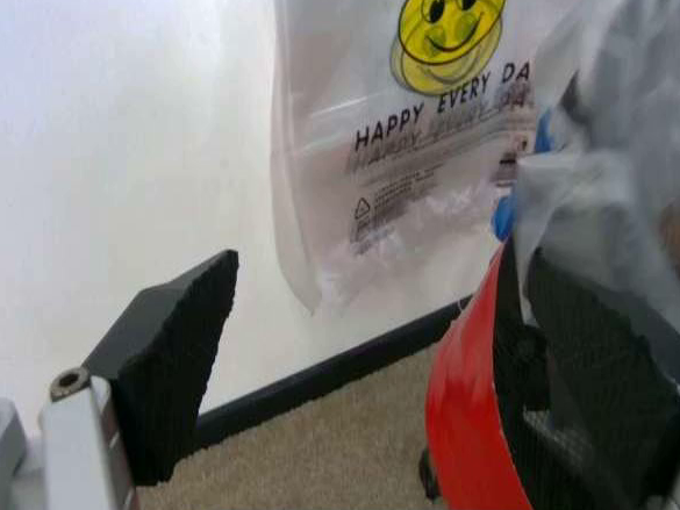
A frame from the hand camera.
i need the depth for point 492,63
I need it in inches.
14.4 in
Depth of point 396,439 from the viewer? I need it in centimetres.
52.1 cm
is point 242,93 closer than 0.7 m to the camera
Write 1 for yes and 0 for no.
1
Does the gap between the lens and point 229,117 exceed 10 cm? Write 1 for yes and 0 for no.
1
